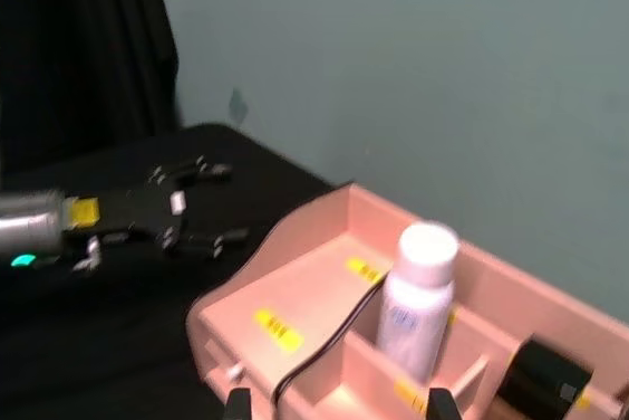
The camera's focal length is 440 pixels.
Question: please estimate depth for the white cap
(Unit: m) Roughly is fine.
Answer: 0.25

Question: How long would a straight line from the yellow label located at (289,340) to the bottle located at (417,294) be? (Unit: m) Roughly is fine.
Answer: 0.12

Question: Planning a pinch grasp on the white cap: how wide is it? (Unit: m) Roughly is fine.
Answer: 0.03

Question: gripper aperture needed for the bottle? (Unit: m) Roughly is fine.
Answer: 0.04

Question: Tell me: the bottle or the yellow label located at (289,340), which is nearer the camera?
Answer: bottle

